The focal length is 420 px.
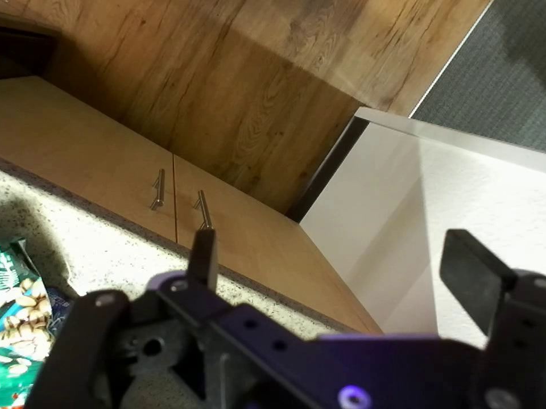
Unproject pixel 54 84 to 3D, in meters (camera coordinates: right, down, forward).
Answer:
(-0.636, -0.348, 1.186)

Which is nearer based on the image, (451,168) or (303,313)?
(303,313)

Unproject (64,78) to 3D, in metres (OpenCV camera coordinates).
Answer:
(-0.607, -0.369, 1.189)

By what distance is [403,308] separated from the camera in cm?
79.8

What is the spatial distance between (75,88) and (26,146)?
2.431 ft

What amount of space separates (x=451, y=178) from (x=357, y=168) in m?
0.414

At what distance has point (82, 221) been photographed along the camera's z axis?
0.490 metres

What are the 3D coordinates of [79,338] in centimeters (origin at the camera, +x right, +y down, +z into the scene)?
(-4.3, 3.0, 9.2)

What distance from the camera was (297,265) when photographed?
894mm

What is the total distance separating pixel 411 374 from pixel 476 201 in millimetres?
705

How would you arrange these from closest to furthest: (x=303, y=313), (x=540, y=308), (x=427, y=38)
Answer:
1. (x=540, y=308)
2. (x=303, y=313)
3. (x=427, y=38)

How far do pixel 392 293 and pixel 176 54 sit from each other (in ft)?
3.015

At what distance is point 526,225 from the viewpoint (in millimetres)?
609

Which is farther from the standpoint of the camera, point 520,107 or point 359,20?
point 520,107

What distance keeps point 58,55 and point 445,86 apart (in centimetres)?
122.7

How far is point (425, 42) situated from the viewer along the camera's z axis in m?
1.405

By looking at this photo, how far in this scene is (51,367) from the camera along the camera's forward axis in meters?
0.083

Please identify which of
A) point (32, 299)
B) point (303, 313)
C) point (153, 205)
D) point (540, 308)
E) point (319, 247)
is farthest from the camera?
point (319, 247)

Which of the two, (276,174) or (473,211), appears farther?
(276,174)

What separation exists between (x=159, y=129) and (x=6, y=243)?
36.00 inches

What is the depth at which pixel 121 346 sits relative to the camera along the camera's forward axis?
10.5cm

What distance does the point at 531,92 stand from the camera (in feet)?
4.963

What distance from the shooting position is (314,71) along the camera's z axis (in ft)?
4.447
